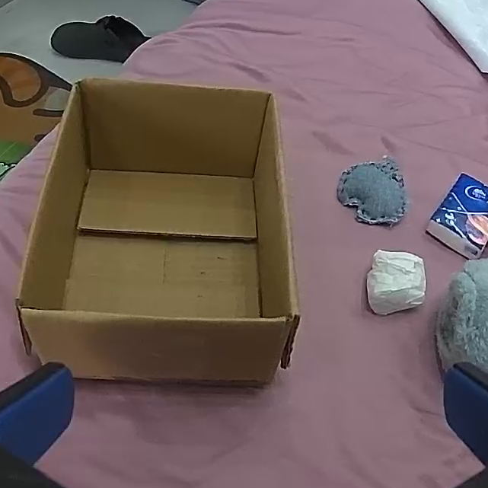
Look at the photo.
Q1. Turn this picture upside down. Is the blue tissue pack then on the left or right of the fluffy grey-blue plush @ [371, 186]?
A1. left

Q2. If the blue tissue pack were slid sideways to the nearer side edge of the photo, which edge would it reach, right or left?
A2. right

